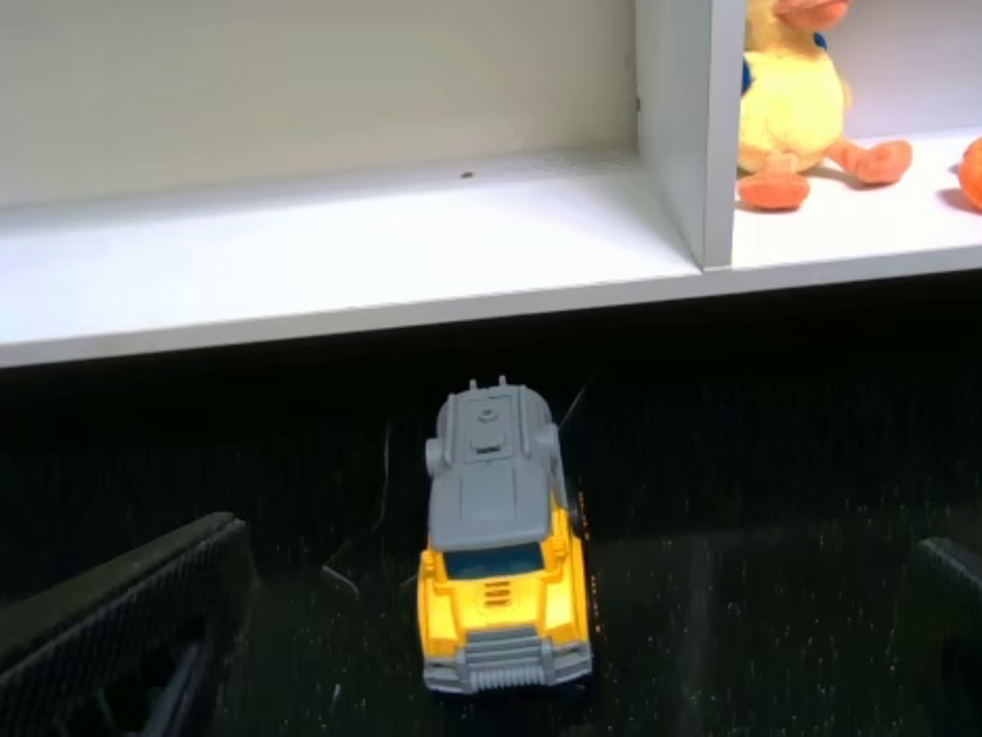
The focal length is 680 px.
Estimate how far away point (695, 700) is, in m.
0.232
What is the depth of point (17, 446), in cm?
39.4
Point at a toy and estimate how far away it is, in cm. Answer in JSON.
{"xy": [502, 599], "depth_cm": 21.4}
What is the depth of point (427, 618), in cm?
21.6
